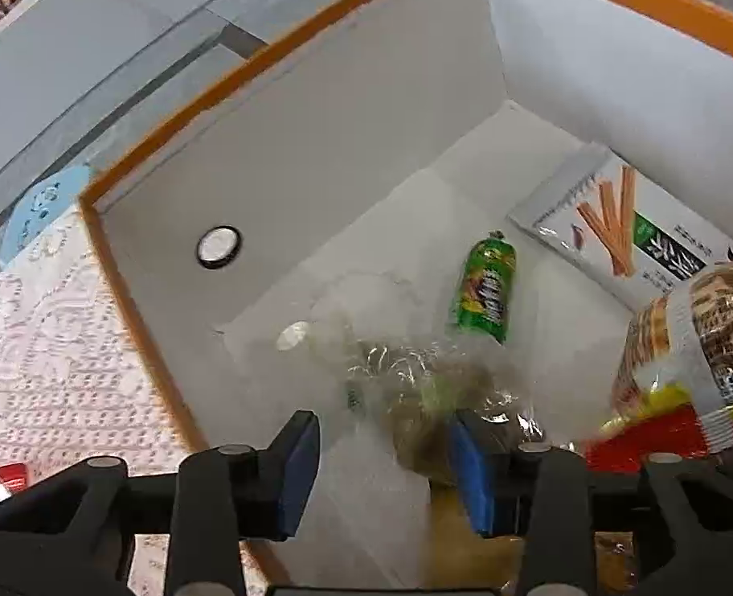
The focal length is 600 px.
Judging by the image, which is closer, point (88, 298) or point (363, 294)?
point (363, 294)

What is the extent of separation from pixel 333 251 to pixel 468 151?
0.087 metres

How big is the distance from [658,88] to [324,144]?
147 millimetres

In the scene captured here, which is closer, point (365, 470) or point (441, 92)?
point (365, 470)

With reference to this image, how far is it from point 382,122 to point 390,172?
0.092 ft

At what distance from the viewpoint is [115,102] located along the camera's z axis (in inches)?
51.69

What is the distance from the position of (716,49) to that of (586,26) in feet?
0.212

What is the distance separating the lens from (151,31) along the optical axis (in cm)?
138.5

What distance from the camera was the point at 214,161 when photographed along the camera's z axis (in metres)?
0.232

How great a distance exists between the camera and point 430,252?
272 mm

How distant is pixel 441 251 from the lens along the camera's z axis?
0.270 metres

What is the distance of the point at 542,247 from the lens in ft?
0.831

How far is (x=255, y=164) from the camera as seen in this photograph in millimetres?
246

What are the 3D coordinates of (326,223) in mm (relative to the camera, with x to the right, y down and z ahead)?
(-19, -36, 288)

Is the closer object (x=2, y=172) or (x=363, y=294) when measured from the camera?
(x=363, y=294)

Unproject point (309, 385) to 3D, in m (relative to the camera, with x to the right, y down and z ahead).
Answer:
(-0.024, 0.037, 0.251)

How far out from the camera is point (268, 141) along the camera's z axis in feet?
0.800

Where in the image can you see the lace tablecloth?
[2, 356]
